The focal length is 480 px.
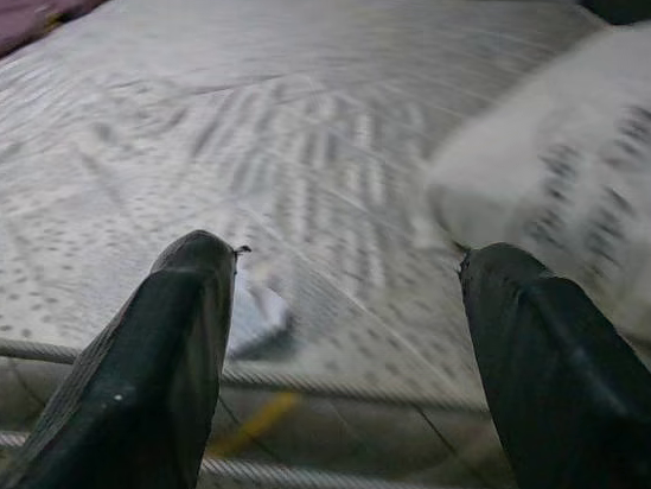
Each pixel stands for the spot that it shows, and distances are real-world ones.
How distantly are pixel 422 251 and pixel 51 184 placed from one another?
1.299 feet

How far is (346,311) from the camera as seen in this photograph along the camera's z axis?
378 millimetres

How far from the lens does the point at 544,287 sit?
7.6cm

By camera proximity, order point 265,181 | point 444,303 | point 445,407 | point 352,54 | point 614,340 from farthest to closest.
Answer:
point 352,54, point 265,181, point 444,303, point 445,407, point 614,340

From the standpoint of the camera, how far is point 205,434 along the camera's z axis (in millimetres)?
81

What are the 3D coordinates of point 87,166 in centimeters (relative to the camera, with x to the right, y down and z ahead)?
(-27.3, -8.9, 53.7)

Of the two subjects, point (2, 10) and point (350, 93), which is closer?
point (350, 93)

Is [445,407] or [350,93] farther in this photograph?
[350,93]

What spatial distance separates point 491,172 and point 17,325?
385mm

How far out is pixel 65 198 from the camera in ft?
1.595

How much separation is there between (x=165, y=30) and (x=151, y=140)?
50.3 centimetres

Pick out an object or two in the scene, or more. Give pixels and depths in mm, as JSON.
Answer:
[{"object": "paper", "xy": [256, 311], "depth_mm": 351}]

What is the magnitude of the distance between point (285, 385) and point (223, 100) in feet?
1.650

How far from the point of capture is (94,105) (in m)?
0.673

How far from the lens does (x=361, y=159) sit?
22.62 inches

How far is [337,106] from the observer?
0.702 m

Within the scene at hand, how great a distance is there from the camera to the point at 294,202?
0.496m

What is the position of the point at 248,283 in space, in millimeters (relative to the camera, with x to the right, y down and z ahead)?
(-64, 32, 394)
